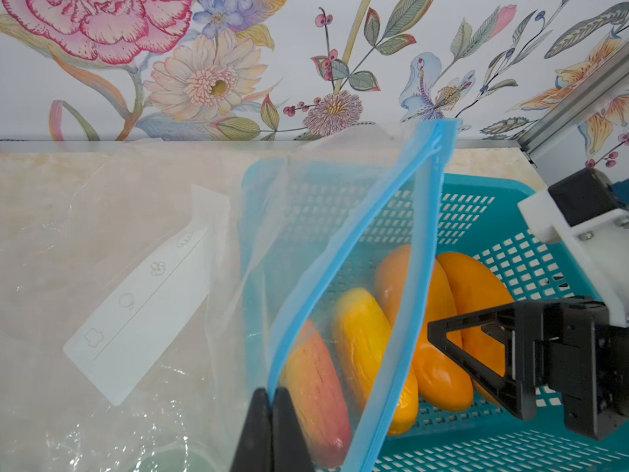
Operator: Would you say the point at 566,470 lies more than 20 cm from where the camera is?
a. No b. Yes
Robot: b.
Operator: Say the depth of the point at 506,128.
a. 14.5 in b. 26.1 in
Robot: b.
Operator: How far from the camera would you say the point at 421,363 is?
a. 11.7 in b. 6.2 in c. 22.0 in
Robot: a.
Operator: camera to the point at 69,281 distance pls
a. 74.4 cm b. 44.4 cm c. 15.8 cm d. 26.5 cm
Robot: d.
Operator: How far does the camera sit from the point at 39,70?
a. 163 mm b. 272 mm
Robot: b.
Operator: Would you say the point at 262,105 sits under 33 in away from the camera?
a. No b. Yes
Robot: b.
